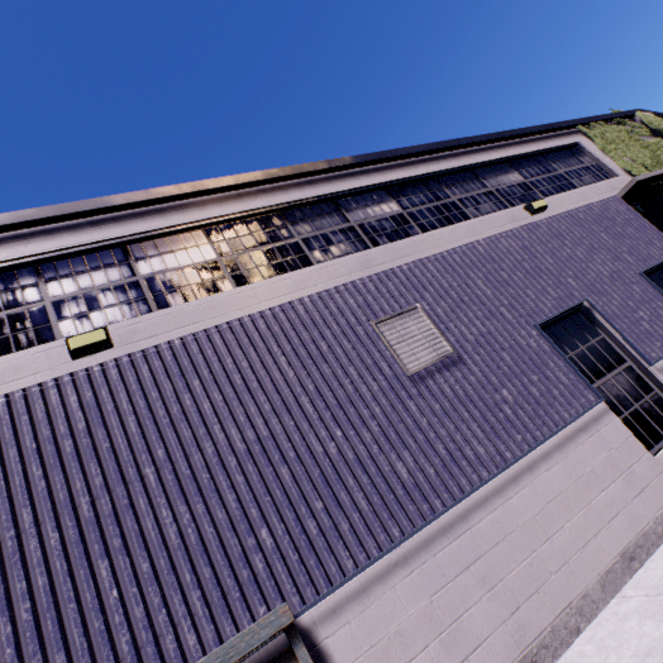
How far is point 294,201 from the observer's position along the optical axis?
7410 millimetres

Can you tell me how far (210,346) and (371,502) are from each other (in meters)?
2.83

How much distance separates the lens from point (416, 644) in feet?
13.5

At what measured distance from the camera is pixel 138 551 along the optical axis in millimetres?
3902

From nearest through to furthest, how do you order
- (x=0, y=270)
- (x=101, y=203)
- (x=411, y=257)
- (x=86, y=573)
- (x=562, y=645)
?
(x=86, y=573), (x=562, y=645), (x=0, y=270), (x=101, y=203), (x=411, y=257)

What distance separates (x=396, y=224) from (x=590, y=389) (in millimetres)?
4322

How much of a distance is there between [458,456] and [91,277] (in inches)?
222

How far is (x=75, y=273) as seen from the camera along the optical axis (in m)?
5.58

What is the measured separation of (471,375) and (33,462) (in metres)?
5.67

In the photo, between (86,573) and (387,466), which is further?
(387,466)

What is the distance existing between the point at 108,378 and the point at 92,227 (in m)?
2.59

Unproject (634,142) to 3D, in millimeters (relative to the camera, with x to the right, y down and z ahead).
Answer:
(8755, -5488, 12322)

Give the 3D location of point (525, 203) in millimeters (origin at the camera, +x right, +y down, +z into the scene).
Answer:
(4383, -2916, 9493)

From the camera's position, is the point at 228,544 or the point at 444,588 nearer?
the point at 228,544

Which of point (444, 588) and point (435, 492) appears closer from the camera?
point (444, 588)

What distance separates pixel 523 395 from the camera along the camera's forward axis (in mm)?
6219

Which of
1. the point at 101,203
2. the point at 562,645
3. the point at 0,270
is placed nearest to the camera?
the point at 562,645

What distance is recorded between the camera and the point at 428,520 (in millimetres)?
4766

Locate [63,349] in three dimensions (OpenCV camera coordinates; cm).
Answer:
(-329, 22, 480)

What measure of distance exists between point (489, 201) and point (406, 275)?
3.58 m

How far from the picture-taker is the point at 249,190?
7223 mm

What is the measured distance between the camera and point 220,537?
416 cm

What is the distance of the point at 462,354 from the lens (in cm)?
636
